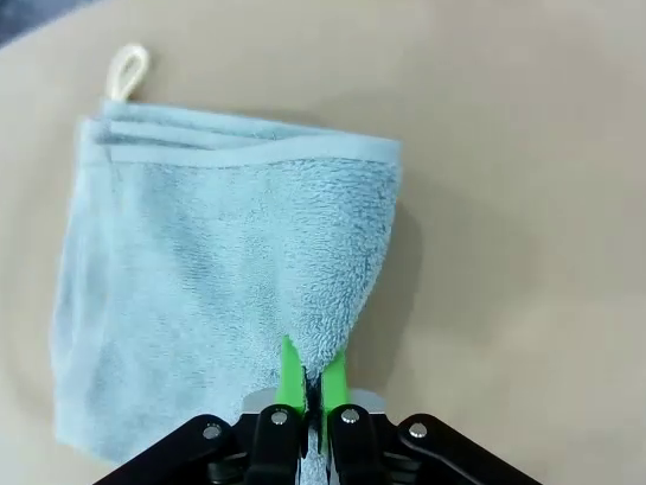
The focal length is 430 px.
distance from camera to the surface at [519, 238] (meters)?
0.176 meters.
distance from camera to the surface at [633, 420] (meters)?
0.170 meters.
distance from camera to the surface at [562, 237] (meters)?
0.172 meters.
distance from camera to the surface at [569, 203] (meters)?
0.169 meters.
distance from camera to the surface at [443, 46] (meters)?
0.173 meters.
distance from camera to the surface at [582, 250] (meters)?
0.170 meters.
